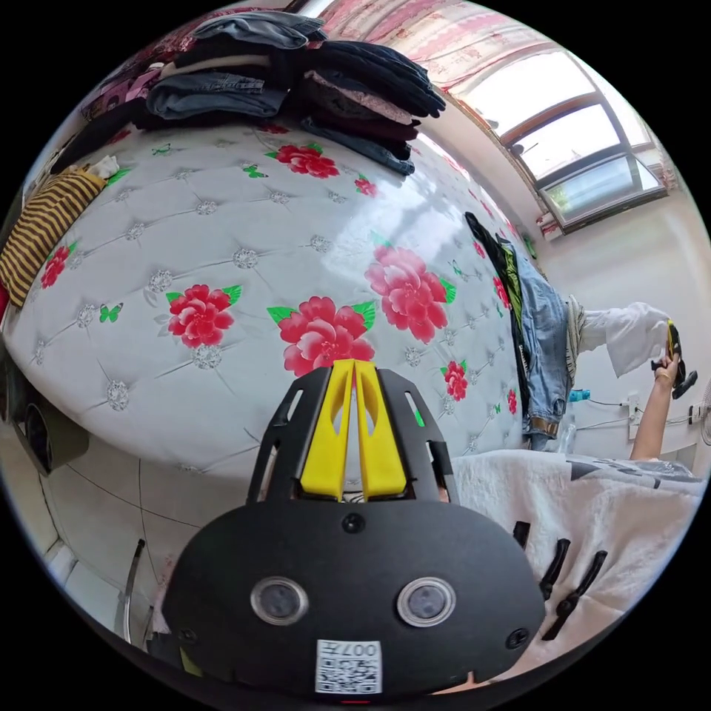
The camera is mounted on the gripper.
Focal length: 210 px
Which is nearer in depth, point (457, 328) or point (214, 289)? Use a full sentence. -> Looking at point (457, 328) and point (214, 289), the camera sits closer to point (214, 289).
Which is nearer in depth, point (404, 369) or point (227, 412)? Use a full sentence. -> Looking at point (404, 369) and point (227, 412), the camera sits closer to point (227, 412).
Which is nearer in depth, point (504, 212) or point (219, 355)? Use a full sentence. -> Looking at point (504, 212) and point (219, 355), the camera sits closer to point (219, 355).
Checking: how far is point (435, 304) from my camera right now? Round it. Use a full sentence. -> In this image, the depth of point (435, 304) is roughly 0.44 m.
